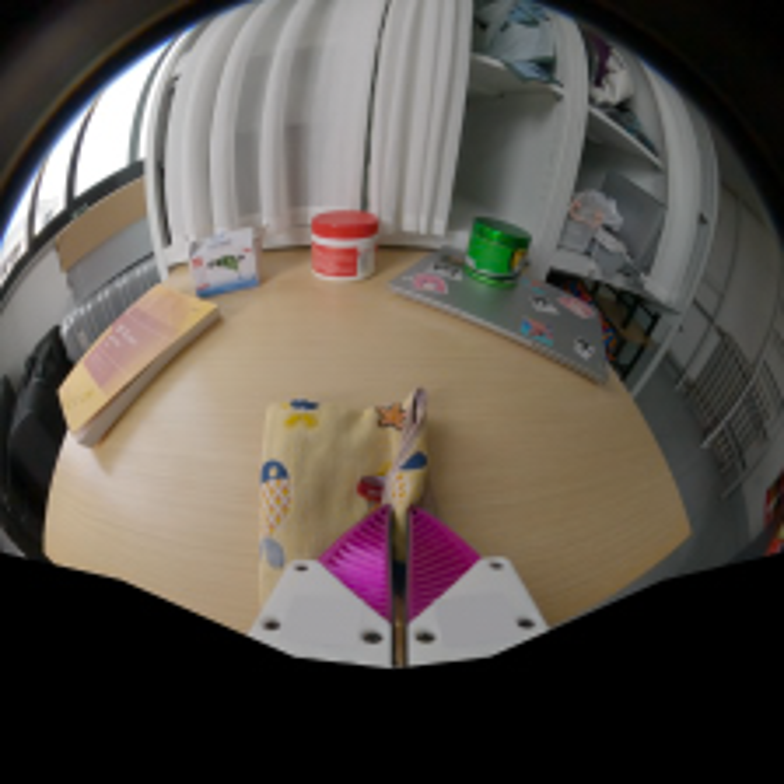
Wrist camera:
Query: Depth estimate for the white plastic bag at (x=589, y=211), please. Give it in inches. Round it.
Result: Somewhere near 19 in.
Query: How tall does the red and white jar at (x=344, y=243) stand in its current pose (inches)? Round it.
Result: Its top is 3 in up.
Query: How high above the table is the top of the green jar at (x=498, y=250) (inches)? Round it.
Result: Its top is 4 in up.
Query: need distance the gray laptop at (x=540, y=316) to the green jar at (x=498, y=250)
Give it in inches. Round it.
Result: Roughly 4 in.
